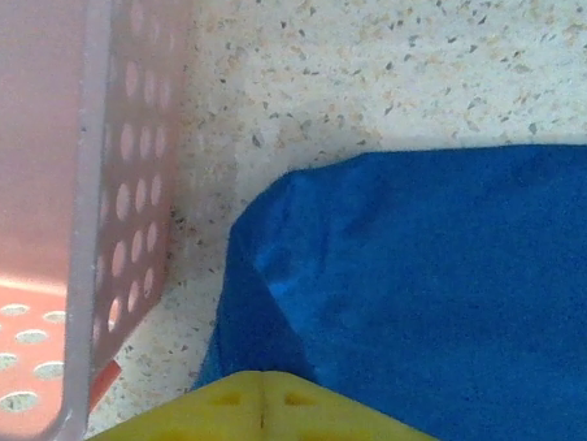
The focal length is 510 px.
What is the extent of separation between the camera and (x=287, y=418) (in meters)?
0.073

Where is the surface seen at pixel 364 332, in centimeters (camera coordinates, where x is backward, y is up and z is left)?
(-17.6, -3.8, -2.4)

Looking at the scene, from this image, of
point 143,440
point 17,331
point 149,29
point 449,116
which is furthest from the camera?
point 449,116

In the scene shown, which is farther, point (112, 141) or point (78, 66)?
point (78, 66)

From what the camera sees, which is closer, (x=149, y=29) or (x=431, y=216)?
(x=149, y=29)

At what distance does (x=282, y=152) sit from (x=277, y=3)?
49 millimetres

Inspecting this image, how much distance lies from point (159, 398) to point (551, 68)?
0.176 m

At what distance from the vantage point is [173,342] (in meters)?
0.184

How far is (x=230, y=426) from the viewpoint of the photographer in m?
0.070

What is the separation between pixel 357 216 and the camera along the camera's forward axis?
0.170 m

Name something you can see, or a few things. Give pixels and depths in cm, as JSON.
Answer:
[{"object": "pink basket", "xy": [121, 163], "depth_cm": 11.6}]

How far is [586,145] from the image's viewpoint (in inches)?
6.55

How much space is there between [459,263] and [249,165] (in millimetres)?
77

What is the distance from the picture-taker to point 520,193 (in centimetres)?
16.8

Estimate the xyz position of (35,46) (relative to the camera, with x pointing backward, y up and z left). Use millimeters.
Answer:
(-167, 60, 89)

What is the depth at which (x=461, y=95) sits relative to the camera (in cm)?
16.6

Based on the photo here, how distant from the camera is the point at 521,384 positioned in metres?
0.176

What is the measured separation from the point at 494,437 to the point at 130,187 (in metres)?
0.147
